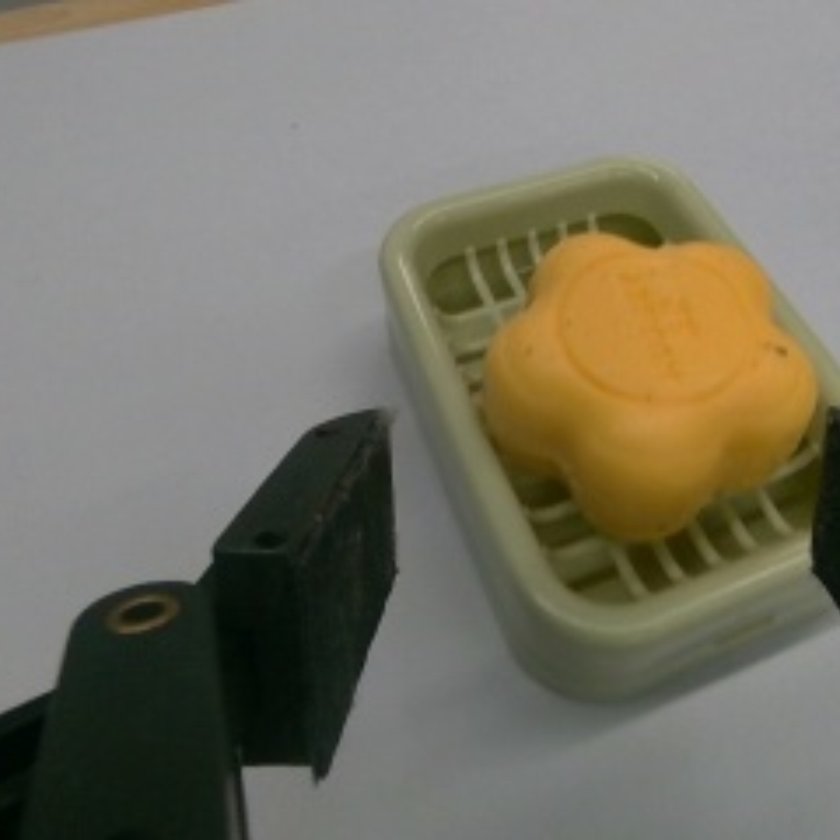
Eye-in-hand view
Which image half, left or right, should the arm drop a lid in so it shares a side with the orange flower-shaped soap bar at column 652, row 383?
right
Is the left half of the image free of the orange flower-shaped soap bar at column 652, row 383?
yes
